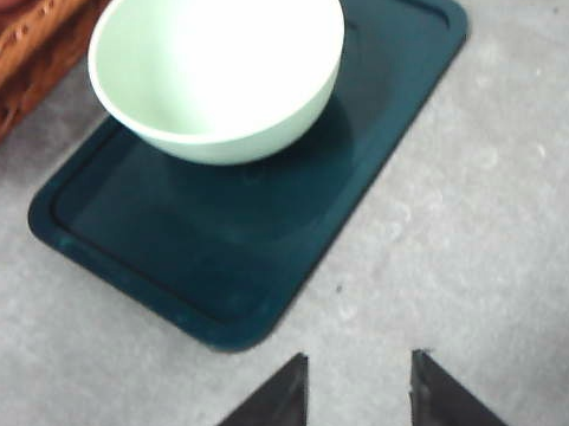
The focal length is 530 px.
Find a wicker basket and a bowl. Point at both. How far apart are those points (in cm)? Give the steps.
Wicker basket: at (44, 40), depth ~ 31.8 cm
Bowl: at (214, 52), depth ~ 33.1 cm
Gap in the image plane ~ 9.7 cm
Depth gap = 33.1 - 31.8 = 1.3 cm
Distance = sqrt(gap in the image plane**2 + depth gap**2) = sqrt(9.7**2 + 1.3**2) = 9.8 cm
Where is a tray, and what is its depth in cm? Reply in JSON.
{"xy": [214, 247], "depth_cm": 29.5}
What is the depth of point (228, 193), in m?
0.310
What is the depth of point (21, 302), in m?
0.291
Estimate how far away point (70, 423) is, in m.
0.264
